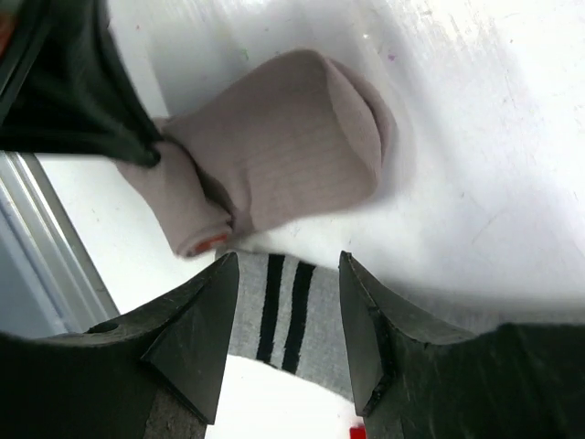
the taupe sock at (287,146) overall length (cm): 13.9
the taupe sock at (287,146) grasp width (cm): 8.1
the taupe sock at (287,146) or the grey striped sock at (287,322) in front: taupe sock
range the taupe sock at (287,146) to the grey striped sock at (287,322) (cm): 10.6
